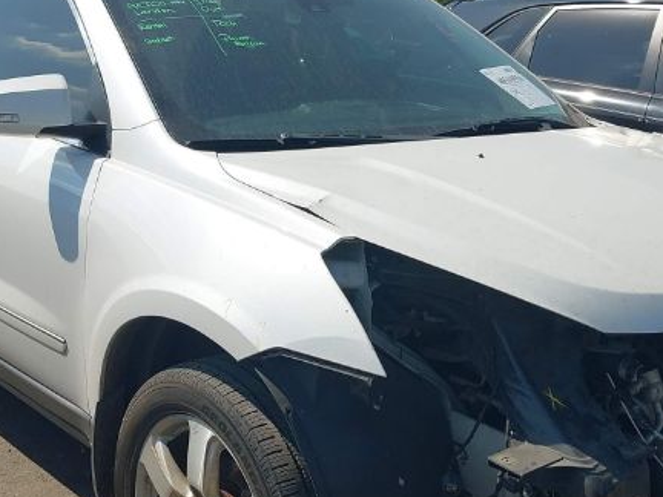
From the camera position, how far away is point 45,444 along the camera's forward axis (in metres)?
4.12

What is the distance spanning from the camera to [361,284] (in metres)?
2.17

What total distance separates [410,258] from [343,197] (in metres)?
0.24

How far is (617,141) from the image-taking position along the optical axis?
3261mm

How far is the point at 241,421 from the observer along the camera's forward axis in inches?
89.3

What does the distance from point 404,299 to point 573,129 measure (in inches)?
49.8

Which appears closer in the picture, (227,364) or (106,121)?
(227,364)

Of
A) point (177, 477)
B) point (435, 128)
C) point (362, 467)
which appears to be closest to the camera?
point (362, 467)

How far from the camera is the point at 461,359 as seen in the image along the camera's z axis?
90.6 inches

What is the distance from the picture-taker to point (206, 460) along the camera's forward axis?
245 centimetres

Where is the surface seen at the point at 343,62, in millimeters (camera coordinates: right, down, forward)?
(37, -592, 3253)

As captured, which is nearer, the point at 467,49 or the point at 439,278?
the point at 439,278

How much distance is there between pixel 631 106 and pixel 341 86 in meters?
2.89

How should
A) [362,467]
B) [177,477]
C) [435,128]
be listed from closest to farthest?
1. [362,467]
2. [177,477]
3. [435,128]

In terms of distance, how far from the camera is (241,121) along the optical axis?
9.26ft

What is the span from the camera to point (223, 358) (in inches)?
97.1

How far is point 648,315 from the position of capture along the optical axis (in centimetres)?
207

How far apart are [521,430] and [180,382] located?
82 cm

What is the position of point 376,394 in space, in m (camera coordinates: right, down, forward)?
(0.10, 0.31, 2.20)

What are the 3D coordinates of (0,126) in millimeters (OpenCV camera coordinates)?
(-898, -332, 2798)

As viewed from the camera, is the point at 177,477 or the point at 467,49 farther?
the point at 467,49

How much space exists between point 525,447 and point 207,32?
164 cm

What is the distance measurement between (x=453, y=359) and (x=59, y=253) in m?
1.23
